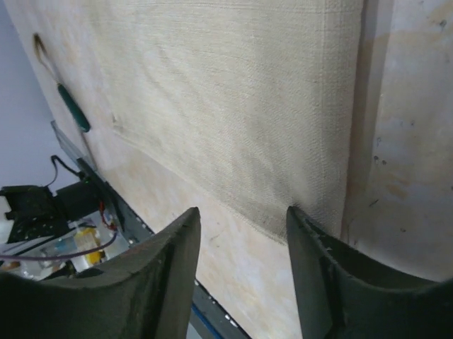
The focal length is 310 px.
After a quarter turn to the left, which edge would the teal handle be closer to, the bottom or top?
bottom
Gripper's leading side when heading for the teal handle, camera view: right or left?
left
